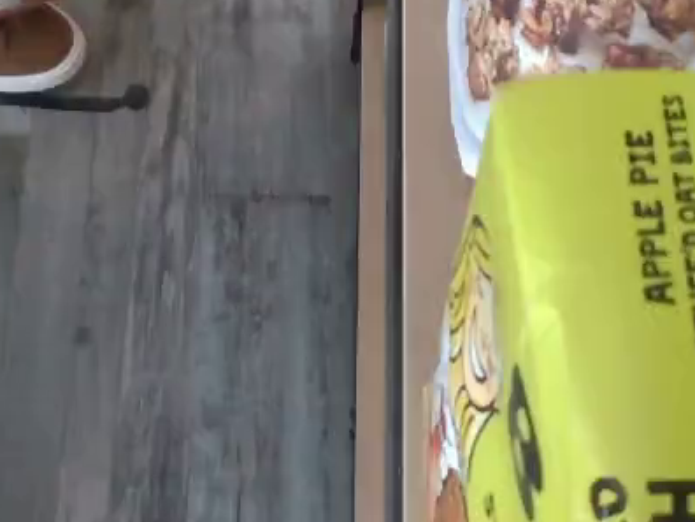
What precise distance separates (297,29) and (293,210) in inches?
9.04

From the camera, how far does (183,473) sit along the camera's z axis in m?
1.009

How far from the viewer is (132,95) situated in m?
1.183

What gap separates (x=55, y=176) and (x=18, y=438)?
0.282m

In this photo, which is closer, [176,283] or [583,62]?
[583,62]

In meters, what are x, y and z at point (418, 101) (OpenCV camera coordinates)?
(0.022, -0.050, 0.332)

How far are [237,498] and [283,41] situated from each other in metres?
0.520

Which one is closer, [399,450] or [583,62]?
[583,62]

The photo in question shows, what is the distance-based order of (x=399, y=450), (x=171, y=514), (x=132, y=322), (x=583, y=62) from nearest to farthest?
(x=583, y=62), (x=399, y=450), (x=171, y=514), (x=132, y=322)

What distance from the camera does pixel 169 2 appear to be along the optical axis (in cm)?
123.7

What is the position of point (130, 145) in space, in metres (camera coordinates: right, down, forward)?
(-0.231, -0.123, 1.158)

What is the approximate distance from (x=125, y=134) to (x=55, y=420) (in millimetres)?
321

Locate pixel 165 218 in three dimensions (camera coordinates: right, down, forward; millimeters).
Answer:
(-189, -43, 1122)

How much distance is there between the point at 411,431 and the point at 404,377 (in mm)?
16

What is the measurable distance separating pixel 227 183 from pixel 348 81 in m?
0.184

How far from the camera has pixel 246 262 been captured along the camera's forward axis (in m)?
1.102

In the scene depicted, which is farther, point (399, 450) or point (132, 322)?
point (132, 322)

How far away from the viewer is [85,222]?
1.118m

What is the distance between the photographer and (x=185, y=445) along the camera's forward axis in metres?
1.020

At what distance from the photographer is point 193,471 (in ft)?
3.313

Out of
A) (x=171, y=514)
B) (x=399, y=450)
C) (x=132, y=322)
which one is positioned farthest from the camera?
(x=132, y=322)

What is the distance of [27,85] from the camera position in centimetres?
114.7

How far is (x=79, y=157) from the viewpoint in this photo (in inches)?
45.30
